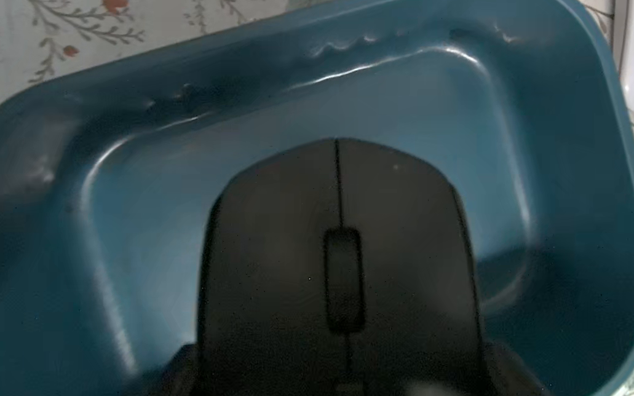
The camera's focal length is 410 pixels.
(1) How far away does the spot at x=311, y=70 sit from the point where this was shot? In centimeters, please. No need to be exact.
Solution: 19
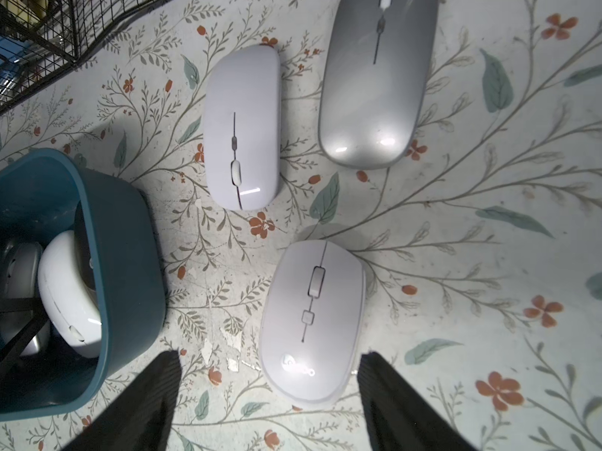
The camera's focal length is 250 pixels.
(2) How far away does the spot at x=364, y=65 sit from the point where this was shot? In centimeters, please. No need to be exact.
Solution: 15
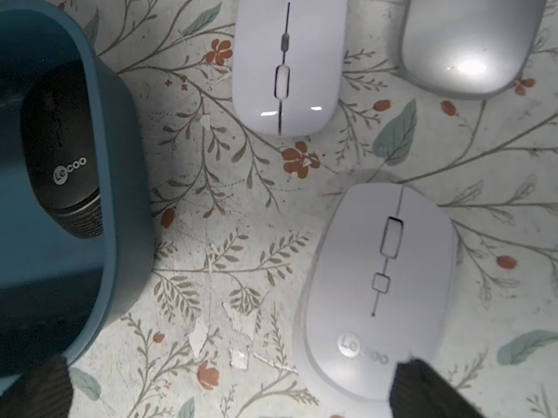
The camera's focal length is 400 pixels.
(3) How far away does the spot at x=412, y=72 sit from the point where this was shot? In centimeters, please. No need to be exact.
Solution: 20
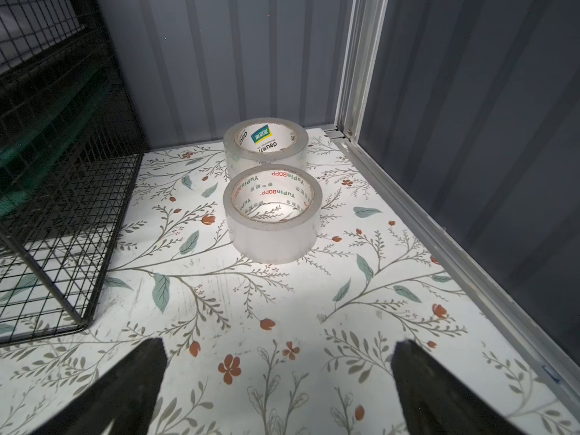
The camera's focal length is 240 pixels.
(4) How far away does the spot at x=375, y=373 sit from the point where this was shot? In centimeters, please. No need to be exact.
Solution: 18
